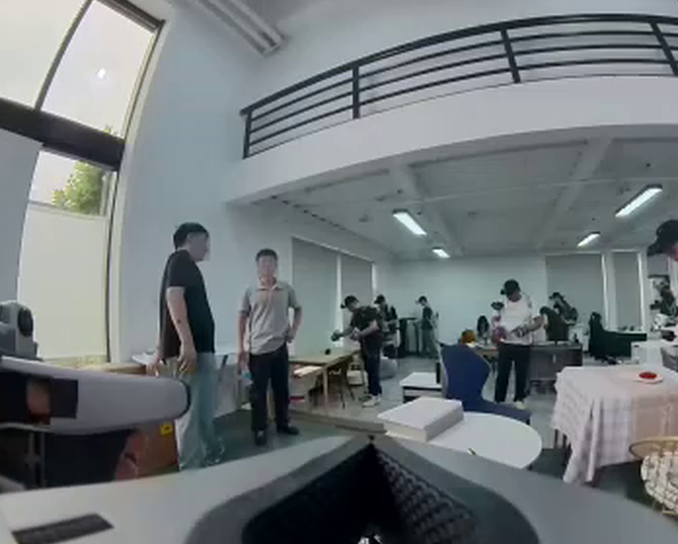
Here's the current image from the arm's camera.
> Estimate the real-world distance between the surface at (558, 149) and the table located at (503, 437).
2.94m.
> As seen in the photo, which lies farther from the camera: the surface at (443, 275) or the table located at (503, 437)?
The surface at (443, 275).
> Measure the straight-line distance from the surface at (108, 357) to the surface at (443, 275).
5.31m.
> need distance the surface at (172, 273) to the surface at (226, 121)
2.59m.
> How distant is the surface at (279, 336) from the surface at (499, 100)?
2.62m.
